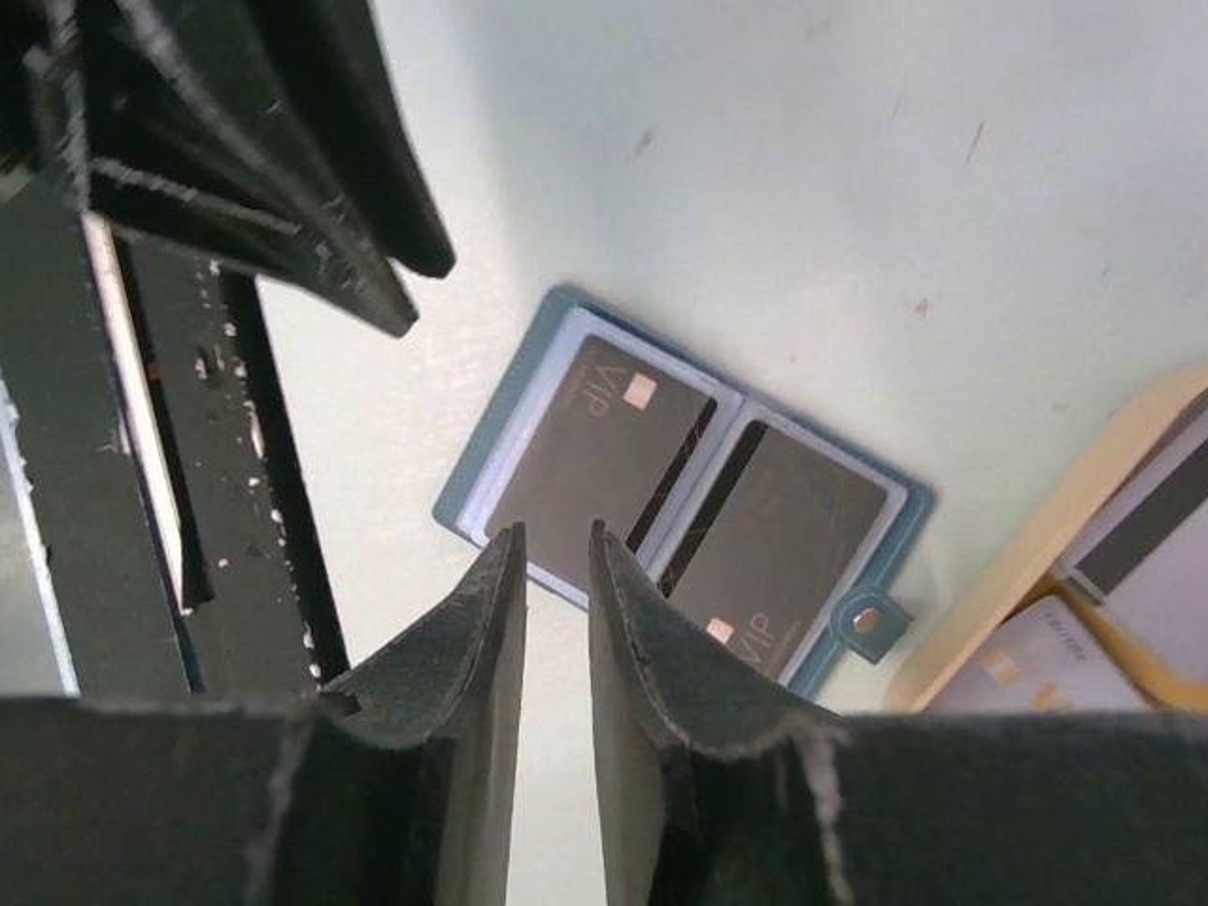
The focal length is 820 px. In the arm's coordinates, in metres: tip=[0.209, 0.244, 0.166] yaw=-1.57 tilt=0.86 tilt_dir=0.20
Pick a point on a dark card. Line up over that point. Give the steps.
Dark card: at (788, 514)
Going straight down, the gripper lands at: (652, 479)
Offset right in the image ≈ 0.048 m
Offset up in the image ≈ -0.011 m
Image right, in the arm's axes = (cos(yaw), sin(yaw)) = (cos(-1.57), sin(-1.57)) = (0.001, -1.000)
Image up, in the arm's axes = (-sin(yaw), cos(yaw)) = (1.000, 0.001)
Move = offset right × image right + offset up × image up = 0.048 × (0.001, -1.000) + (-0.011) × (1.000, 0.001) = (-0.011, -0.048) m
Target = tip + move = (0.209, 0.244) + (-0.011, -0.048) = (0.198, 0.196) m
Distance to move = √((-0.011)² + (-0.048)²) = 0.049 m
Lined up before moving (within 0.02 m)? 0.049 ≥ 0.02, so no
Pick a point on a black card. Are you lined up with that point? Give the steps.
Black card: at (614, 438)
Going straight down, the gripper lands at: (652, 479)
Offset right in the image ≈ -0.013 m
Offset up in the image ≈ 0.015 m
Image right, in the arm's axes = (cos(yaw), sin(yaw)) = (cos(-1.57), sin(-1.57)) = (0.001, -1.000)
Image up, in the arm's axes = (-sin(yaw), cos(yaw)) = (1.000, 0.001)
Move = offset right × image right + offset up × image up = -0.013 × (0.001, -1.000) + 0.015 × (1.000, 0.001) = (0.015, 0.013) m
Target = tip + move = (0.209, 0.244) + (0.015, 0.013) = (0.224, 0.257) m
Distance to move = √(0.015² + 0.013²) = 0.01985 m
Lined up (within 0.02 m)? 0.01985 < 0.02, so yes
